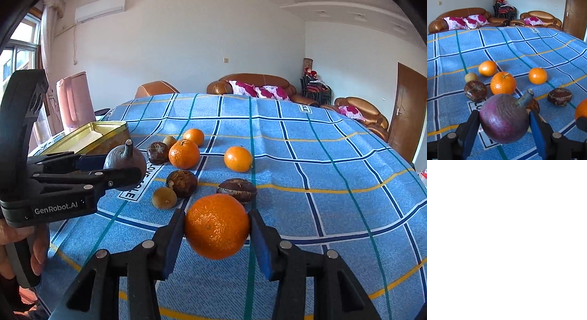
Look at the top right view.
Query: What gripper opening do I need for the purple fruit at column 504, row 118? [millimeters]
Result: 45
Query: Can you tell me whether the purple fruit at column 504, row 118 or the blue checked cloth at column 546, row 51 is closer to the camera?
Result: purple fruit
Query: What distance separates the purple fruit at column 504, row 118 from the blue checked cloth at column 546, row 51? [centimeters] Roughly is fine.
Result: 35
